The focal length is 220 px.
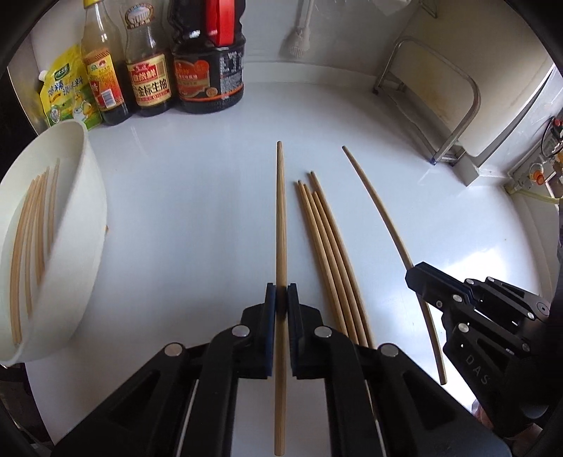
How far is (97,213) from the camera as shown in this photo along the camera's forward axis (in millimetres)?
142

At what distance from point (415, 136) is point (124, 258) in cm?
46.8

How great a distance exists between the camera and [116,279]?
6.05 inches

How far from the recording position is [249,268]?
0.18 m

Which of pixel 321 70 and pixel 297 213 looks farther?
pixel 321 70

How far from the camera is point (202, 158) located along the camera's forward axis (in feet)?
0.72

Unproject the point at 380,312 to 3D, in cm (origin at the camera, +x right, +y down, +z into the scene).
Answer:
(9.1, 7.1, 17.4)

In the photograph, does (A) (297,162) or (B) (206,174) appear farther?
(A) (297,162)

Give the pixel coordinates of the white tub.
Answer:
[87,217]

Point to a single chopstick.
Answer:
[280,210]

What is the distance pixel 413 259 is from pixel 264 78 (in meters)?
0.37

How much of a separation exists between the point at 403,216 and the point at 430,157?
174mm

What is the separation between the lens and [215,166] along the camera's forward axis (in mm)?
218

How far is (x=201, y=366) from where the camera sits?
0.06 meters

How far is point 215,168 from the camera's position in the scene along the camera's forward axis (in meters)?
0.22

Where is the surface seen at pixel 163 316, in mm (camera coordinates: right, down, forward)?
(-96, 67, 149)

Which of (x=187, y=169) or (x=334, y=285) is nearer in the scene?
(x=334, y=285)

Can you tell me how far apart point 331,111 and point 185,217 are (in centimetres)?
26.8

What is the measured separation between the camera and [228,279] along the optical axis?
171 mm

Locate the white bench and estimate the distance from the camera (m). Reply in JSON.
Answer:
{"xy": [196, 196], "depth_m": 0.199}
